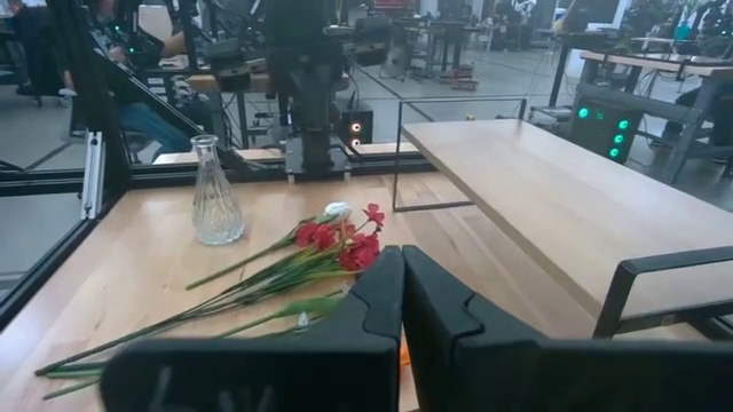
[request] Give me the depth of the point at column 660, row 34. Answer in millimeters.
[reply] 3162 mm
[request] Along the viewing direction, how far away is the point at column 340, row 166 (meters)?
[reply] 0.730 m
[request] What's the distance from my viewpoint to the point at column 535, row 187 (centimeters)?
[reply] 36.2 cm
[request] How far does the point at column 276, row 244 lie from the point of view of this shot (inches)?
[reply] 20.2 in
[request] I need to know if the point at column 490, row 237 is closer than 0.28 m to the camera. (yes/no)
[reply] No
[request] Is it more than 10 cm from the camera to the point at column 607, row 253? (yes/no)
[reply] Yes
